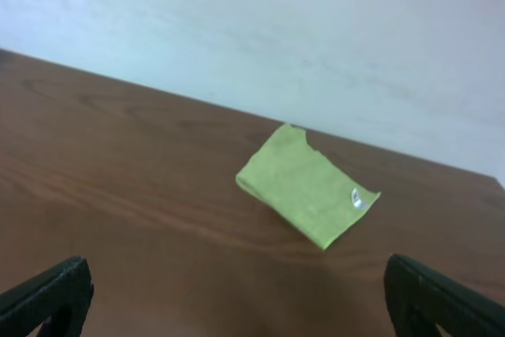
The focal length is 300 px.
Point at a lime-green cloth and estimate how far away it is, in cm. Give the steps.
Pixel: (288, 176)
Opposite edges: (261, 149), (352, 225)
Apparent span = √((352 - 261)² + (225 - 149)²) = 119 px
True span ≈ 19.2 cm
Depth = focal length · true span / apparent span = 300 · 19.2 / 119 = 48.4 cm
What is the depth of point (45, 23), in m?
0.638
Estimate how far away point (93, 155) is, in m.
0.461
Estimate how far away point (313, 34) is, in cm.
56.4
